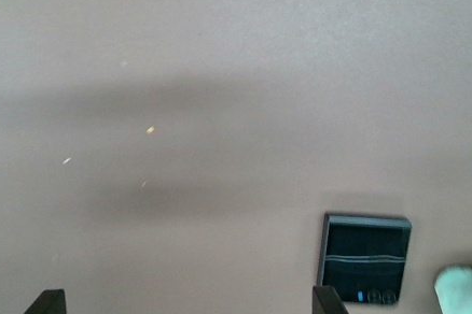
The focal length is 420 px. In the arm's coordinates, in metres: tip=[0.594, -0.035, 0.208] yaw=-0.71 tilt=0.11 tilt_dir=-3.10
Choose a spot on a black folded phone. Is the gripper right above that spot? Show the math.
Black folded phone: at (365, 258)
Where the gripper would land: (222, 165)
Error right in the image ≈ 0.128 m
Error up in the image ≈ -0.084 m
Image right, in the arm's axes = (cos(yaw), sin(yaw)) = (cos(-0.71), sin(-0.71)) = (0.758, -0.652)
Image up, in the arm's axes = (-sin(yaw), cos(yaw)) = (0.652, 0.758)
Move = error right * image right + error up * image up = 0.128 * (0.758, -0.652) + (-0.084) * (0.652, 0.758) = (0.042, -0.147) m
Target = tip + move = (0.594, -0.035) + (0.042, -0.147) = (0.636, -0.182) m
Distance to move = sqrt(0.042^2 + (-0.147)^2) = 0.153 m
Lined up (within 0.02 m)? 0.153 >= 0.02, so no
